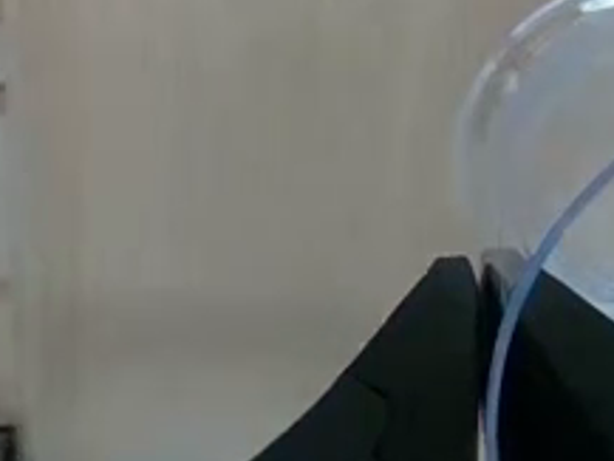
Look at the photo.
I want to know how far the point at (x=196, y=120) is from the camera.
Roughly 7.1 inches from the viewpoint.

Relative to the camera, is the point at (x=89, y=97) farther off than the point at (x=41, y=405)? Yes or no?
no

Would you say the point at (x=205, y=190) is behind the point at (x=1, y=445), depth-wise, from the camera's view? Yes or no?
no

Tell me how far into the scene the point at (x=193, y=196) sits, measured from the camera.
7.3 inches or so.

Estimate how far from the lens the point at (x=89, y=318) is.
Somewhere near 7.7 inches.

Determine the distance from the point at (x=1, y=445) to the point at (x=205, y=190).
I get 9.5 inches.

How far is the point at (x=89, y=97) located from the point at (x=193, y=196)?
They're about 1.1 inches apart.

